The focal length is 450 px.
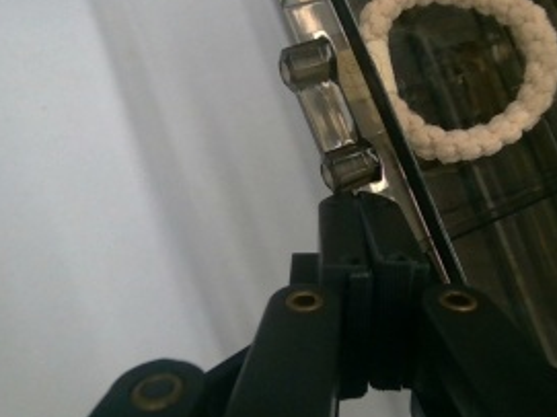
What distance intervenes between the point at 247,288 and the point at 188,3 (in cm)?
12.1

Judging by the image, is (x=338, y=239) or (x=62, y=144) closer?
(x=338, y=239)

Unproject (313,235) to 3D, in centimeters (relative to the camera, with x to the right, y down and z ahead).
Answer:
(1.5, 1.1, 18.2)

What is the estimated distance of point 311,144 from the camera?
0.615ft

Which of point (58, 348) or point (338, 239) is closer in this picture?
point (338, 239)

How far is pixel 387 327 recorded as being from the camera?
0.249ft

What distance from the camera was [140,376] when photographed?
0.189 feet

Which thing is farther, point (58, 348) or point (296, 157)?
point (296, 157)

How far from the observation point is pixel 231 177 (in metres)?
0.180

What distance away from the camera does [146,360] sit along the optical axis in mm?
164

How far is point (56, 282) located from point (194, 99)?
0.277 ft

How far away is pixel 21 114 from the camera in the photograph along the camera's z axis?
0.171 metres

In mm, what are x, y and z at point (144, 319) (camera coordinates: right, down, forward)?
(-48, 40, 166)

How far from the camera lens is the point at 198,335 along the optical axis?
0.168m

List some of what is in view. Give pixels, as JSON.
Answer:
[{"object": "clear knob", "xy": [350, 169]}, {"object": "ring", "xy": [539, 54]}]

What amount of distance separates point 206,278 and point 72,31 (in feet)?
0.358

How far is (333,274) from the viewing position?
0.076m
